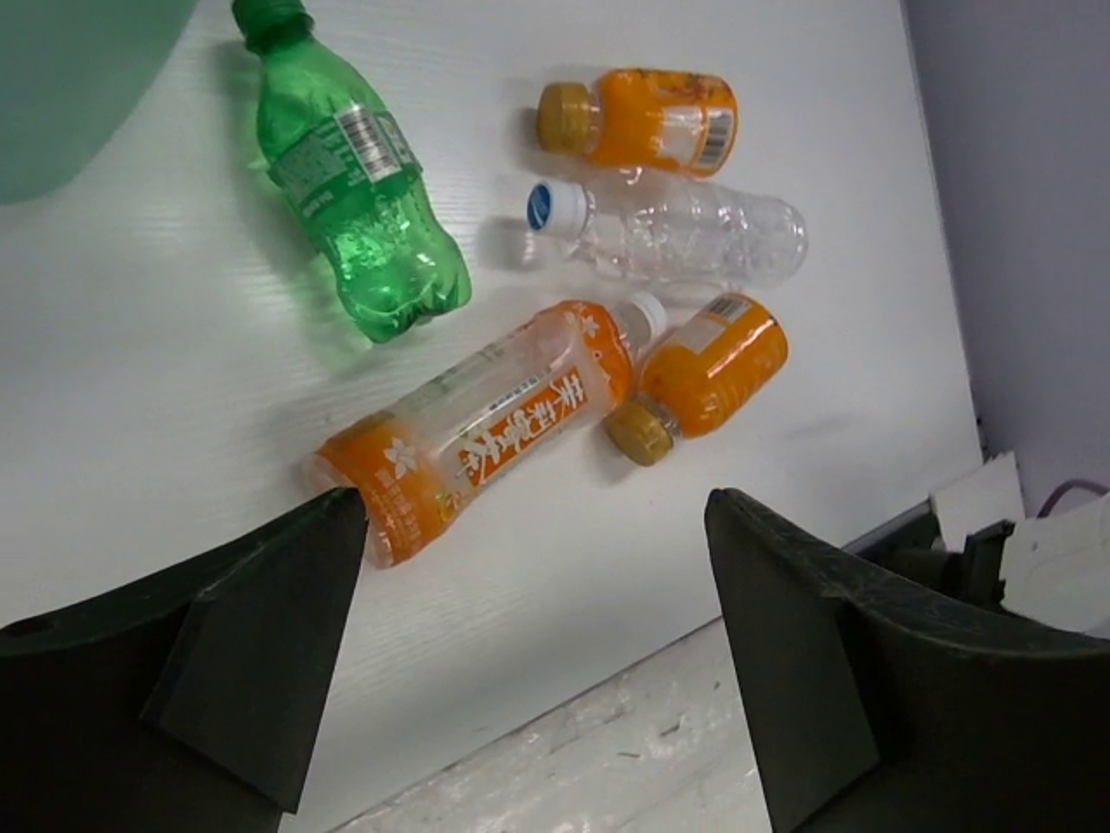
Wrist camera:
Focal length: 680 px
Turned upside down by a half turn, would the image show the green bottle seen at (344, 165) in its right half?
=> Yes
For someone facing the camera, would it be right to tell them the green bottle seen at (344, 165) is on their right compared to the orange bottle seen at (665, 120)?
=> Yes
